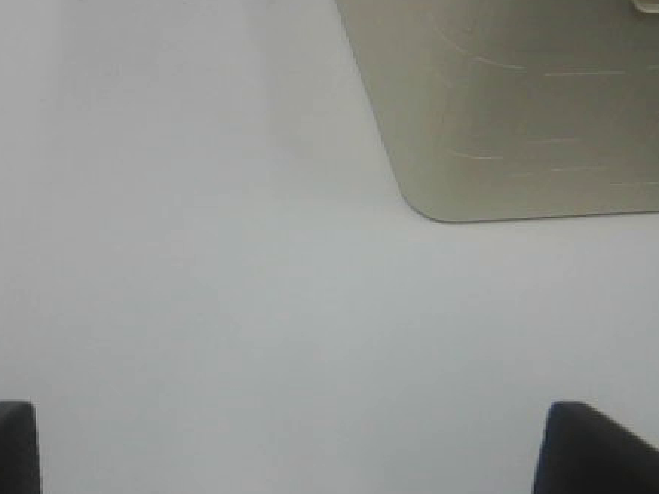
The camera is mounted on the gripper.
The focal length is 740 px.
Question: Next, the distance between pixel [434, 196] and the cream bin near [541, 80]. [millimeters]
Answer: 102 mm

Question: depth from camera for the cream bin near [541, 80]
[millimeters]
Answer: 394 mm

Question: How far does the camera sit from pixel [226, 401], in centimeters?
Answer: 38.4 cm

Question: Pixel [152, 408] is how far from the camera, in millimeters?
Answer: 377 mm

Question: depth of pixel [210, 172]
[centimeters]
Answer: 49.4 cm

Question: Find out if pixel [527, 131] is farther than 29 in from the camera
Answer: nope

